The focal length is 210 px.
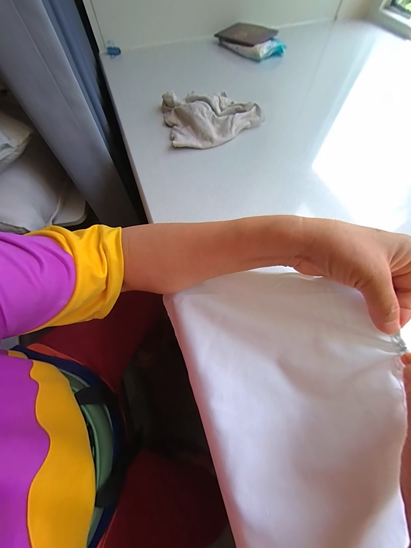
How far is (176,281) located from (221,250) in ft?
0.23

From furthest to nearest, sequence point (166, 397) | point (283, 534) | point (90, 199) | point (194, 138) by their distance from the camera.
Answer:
point (166, 397) → point (90, 199) → point (194, 138) → point (283, 534)

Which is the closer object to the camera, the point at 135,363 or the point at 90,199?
the point at 90,199

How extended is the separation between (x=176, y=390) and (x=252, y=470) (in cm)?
67.6

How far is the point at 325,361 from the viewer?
0.20 m

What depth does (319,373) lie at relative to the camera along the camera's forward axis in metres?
0.20

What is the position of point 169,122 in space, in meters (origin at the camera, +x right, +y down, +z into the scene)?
(-0.071, -0.304, 0.415)

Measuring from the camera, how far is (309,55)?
0.74 meters

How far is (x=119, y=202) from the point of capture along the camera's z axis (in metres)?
0.61

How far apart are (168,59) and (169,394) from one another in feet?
3.79

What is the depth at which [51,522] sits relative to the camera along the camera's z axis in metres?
0.20

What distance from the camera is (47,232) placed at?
217 mm

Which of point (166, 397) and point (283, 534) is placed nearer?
point (283, 534)

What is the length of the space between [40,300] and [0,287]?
32 millimetres

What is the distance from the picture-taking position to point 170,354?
2.742 ft

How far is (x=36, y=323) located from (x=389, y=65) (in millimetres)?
1422

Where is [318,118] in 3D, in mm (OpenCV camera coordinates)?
(529, -727, 966)

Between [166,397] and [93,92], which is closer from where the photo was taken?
[93,92]

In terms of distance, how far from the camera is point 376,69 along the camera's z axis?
0.87 meters

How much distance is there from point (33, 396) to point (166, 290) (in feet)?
0.57

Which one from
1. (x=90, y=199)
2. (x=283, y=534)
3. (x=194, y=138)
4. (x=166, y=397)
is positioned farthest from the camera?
(x=166, y=397)

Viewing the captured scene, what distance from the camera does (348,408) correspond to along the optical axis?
7.72 inches

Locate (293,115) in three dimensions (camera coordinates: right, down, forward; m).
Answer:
(0.399, -0.720, 0.939)
